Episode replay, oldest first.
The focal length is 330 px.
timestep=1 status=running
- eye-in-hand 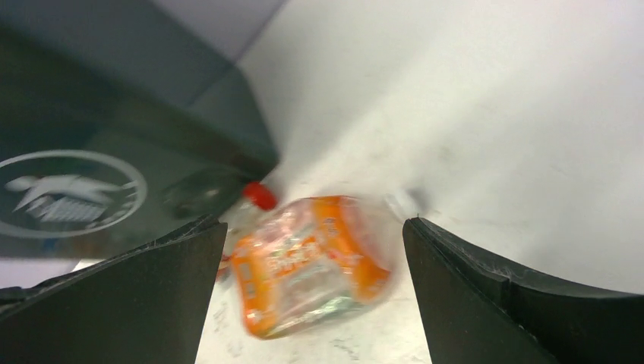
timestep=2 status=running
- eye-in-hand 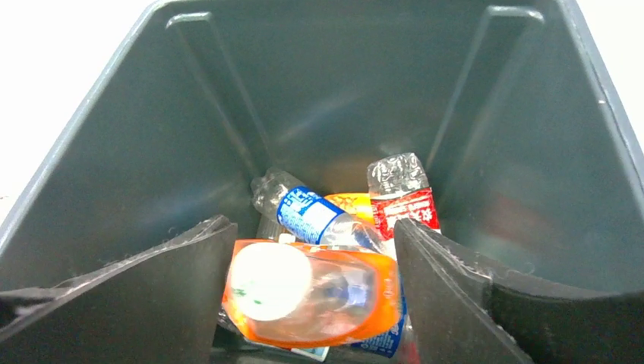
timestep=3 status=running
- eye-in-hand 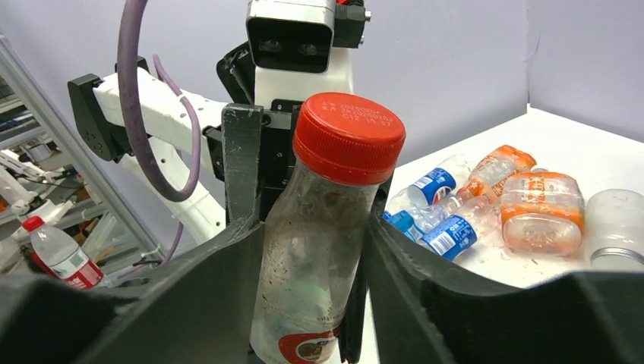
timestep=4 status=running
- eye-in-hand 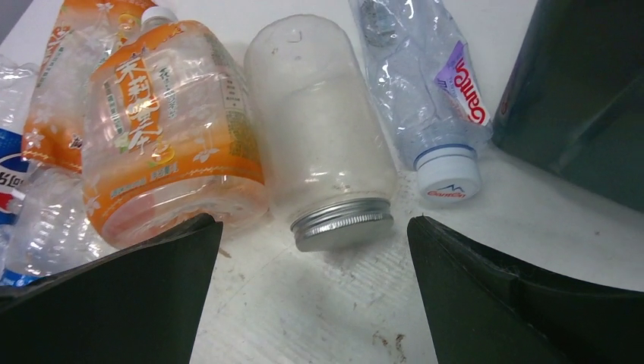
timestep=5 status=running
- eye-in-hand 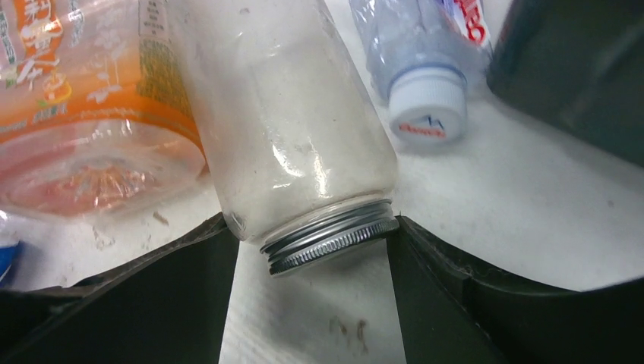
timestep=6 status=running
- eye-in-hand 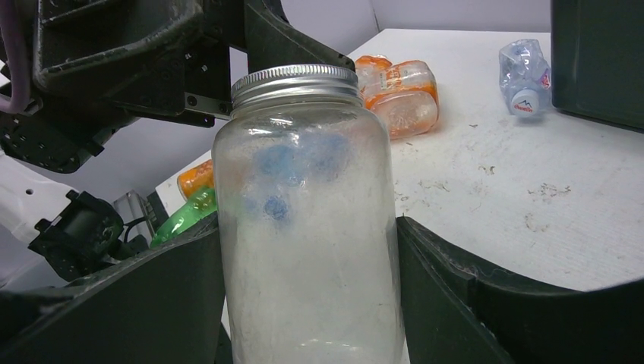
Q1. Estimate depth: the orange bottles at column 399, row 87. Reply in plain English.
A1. Along the camera's viewing axis, the orange bottles at column 399, row 87 is 19.3 in out.

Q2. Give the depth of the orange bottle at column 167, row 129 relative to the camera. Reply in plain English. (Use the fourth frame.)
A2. The depth of the orange bottle at column 167, row 129 is 7.5 in.

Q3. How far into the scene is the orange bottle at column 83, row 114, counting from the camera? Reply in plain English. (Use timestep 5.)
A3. The orange bottle at column 83, row 114 lies at roughly 5.1 in from the camera.

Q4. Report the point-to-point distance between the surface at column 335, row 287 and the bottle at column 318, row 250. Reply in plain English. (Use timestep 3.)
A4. A straight line from the surface at column 335, row 287 to the bottle at column 318, row 250 would be 0.8 in long.

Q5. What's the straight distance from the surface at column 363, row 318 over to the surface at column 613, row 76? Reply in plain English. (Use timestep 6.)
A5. The vector from the surface at column 363, row 318 to the surface at column 613, row 76 has a length of 15.8 in.

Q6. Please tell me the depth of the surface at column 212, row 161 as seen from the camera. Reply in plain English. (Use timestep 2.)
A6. From where the picture was taken, the surface at column 212, row 161 is about 13.6 in away.

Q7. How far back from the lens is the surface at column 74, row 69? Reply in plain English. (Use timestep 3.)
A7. The surface at column 74, row 69 has a depth from the camera of 24.3 in.

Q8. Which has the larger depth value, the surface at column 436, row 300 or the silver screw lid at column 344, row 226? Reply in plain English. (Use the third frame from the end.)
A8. Of the two, the surface at column 436, row 300 and the silver screw lid at column 344, row 226, the farther is the silver screw lid at column 344, row 226.

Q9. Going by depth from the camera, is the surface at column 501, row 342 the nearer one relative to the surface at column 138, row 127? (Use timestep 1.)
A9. Yes.

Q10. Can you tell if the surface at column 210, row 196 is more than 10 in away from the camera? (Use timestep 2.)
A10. Yes.

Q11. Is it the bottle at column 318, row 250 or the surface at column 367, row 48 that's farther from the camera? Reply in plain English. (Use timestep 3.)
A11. Measured from the camera, the farther of the bottle at column 318, row 250 and the surface at column 367, row 48 is the surface at column 367, row 48.

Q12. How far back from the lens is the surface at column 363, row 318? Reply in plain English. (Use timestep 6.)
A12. The distance from the camera to the surface at column 363, row 318 is 4.2 in.

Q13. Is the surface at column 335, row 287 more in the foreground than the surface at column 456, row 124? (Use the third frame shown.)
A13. Yes.

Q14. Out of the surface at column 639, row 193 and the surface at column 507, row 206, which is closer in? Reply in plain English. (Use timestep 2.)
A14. Checking the surface at column 639, row 193 against the surface at column 507, row 206, the one with less depth is the surface at column 639, row 193.

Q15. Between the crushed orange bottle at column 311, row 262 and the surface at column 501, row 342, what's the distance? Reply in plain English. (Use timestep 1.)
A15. The crushed orange bottle at column 311, row 262 and the surface at column 501, row 342 sit about 9.2 in from each other.

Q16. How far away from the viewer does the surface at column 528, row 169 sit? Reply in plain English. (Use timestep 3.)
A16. The surface at column 528, row 169 appears at a camera distance of 24.7 in.

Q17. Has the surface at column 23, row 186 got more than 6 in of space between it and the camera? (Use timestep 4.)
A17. Yes.

